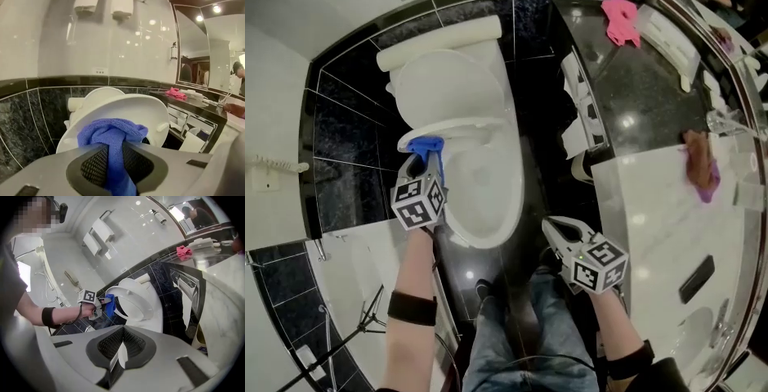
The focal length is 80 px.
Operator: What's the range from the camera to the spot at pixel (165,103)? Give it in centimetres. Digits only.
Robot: 49.8
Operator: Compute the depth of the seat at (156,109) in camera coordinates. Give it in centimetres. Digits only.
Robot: 14.1
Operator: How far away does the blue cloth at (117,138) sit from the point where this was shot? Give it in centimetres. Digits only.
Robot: 9.3
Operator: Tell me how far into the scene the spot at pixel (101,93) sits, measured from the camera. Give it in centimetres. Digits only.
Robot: 30.4
